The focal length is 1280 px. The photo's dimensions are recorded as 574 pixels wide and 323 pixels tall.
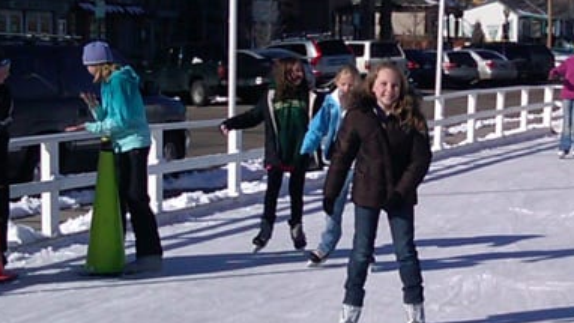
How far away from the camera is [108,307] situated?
858cm

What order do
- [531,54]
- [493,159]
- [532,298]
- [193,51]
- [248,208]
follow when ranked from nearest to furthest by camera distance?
[532,298]
[248,208]
[493,159]
[193,51]
[531,54]

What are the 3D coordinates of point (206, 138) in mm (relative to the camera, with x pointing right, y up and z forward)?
(-1398, 395, 22603)

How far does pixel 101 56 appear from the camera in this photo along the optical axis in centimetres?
960

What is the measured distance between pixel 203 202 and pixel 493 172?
17.9 feet

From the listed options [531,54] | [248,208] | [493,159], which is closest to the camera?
[248,208]

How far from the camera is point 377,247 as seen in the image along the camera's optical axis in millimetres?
11001

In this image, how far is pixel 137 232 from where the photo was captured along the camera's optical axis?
9797 millimetres

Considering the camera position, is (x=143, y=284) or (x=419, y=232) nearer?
(x=143, y=284)

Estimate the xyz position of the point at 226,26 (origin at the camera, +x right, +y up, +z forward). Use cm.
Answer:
(-260, 582, 5549)

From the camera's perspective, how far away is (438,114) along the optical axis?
19.6 metres

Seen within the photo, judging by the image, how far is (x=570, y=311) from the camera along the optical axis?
8455 mm

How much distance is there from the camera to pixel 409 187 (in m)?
7.30

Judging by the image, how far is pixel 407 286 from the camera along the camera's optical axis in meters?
7.52

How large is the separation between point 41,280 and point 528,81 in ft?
148

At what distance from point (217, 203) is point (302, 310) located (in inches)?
202

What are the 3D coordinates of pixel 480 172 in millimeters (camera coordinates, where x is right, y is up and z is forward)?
(2664, -146, 17536)

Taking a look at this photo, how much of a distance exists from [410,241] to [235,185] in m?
6.83

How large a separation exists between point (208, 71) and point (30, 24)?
12606mm

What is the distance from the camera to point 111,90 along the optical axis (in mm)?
9604

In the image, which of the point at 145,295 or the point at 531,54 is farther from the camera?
the point at 531,54

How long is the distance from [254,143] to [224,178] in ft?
17.2

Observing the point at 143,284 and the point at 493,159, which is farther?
the point at 493,159
